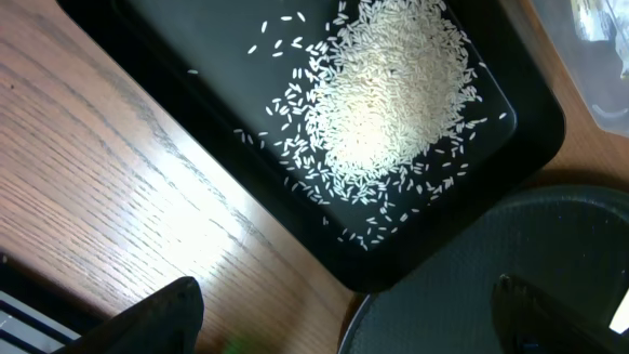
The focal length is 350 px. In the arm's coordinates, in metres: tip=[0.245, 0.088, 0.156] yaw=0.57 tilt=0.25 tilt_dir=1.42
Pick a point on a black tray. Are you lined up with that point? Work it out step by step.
Black tray: pixel (171, 22)
Spot straight below the gripper: (311, 154)
Offset right in the picture ≈ -0.086 m
Offset up in the picture ≈ 0.087 m
Picture right, in the arm's axes = (cos(yaw), sin(yaw)) = (cos(0.57), sin(0.57)) = (0.842, 0.540)
Picture up, in the arm's axes = (-sin(yaw), cos(yaw)) = (-0.540, 0.842)
Move = offset right × picture right + offset up × picture up = -0.086 × (0.842, 0.540) + 0.087 × (-0.540, 0.842) = (-0.119, 0.027) m
Target = tip + move = (0.245, 0.088) + (-0.119, 0.027) = (0.126, 0.115) m
Length of the move = √((-0.119)² + 0.027²) = 0.122 m
Lined up (within 0.02 m)? 0.122 ≥ 0.02, so no
